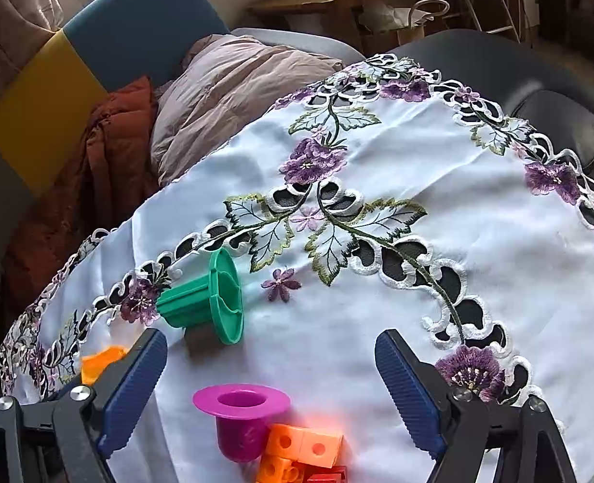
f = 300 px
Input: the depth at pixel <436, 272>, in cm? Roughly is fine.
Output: 18 cm.
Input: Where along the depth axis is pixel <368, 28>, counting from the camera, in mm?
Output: 712 mm.
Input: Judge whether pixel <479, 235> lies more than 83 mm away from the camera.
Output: Yes.
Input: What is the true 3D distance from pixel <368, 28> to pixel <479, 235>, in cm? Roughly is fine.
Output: 84 cm.
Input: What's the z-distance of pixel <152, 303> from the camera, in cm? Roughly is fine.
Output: 25 cm.
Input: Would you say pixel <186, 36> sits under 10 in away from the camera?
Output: No.
